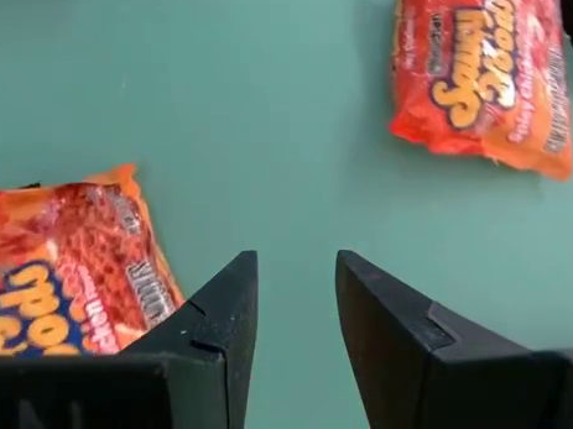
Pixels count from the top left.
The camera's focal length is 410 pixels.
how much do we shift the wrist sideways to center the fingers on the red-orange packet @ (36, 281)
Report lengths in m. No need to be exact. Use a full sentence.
The off-center distance of the red-orange packet @ (36, 281) from the gripper centerline is 0.11 m to the left.
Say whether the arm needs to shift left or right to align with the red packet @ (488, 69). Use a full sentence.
To center on the red packet @ (488, 69), the arm must translate right.
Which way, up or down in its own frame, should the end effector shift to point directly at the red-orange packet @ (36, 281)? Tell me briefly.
It's down in the gripper's frame.
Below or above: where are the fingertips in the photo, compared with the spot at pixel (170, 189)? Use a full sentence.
In the photo, the fingertips are below the spot at pixel (170, 189).
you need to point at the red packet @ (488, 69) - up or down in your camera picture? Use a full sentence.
To aim directly at the red packet @ (488, 69), the end effector must shift, in its own camera frame, up.
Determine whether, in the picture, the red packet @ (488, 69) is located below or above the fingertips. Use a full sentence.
The red packet @ (488, 69) appears above the fingertips in the picture.
